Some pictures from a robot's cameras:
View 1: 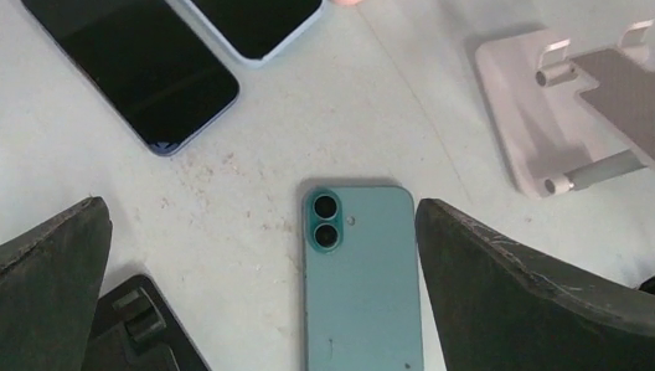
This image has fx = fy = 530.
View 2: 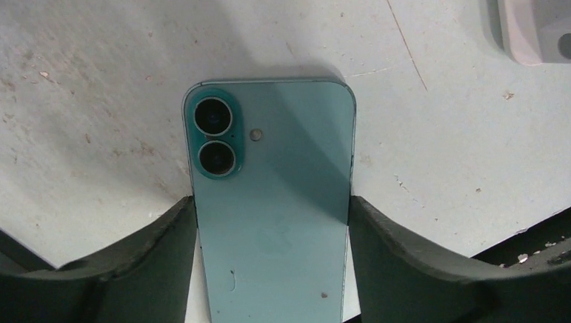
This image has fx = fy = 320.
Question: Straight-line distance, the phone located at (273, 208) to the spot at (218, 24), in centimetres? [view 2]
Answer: 8.1

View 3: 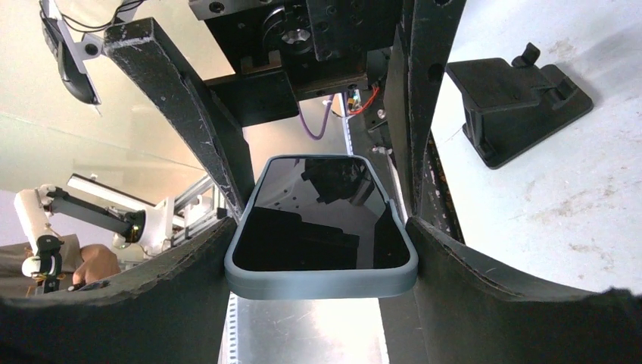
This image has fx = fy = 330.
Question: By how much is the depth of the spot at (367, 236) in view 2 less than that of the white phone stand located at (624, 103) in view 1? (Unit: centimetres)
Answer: 19.0

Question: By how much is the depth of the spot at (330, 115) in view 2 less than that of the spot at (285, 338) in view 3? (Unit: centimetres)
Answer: 41.3

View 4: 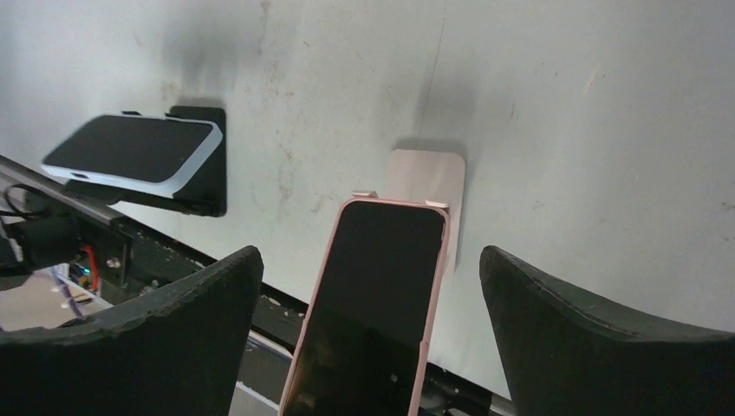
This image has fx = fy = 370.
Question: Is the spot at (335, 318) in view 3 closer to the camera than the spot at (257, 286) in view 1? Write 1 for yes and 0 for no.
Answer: 0

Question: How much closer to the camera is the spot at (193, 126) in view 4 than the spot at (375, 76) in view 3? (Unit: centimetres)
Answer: 19.9

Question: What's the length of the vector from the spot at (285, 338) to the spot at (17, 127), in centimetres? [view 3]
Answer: 152.8

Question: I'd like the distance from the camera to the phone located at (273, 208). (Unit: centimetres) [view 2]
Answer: 14.5

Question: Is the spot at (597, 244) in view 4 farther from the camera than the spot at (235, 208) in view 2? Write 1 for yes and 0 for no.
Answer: 1

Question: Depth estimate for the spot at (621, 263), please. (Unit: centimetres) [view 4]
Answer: 27.5

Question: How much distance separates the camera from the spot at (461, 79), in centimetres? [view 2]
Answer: 13.3

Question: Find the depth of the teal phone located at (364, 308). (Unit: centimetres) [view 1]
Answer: 33.2

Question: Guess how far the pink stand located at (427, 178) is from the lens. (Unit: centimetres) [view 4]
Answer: 30.9

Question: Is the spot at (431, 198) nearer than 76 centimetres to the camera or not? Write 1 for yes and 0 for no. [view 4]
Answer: 1

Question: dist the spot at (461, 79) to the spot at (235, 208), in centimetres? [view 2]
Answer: 11.2

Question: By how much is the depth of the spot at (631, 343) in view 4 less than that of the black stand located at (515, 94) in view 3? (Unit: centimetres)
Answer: 22.8

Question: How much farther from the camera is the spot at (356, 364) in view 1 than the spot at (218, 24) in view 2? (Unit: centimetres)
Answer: 20.5

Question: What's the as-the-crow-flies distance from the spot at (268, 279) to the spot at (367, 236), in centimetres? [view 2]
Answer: 8.2

